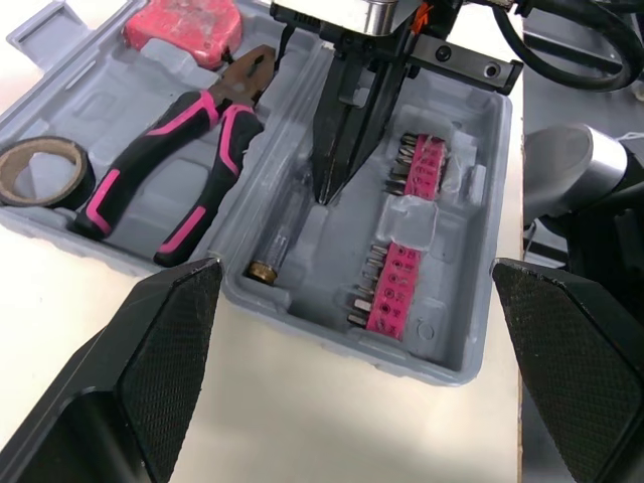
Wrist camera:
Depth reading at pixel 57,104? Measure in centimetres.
20.5

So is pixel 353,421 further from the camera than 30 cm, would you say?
No

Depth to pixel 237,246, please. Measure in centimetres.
17.7

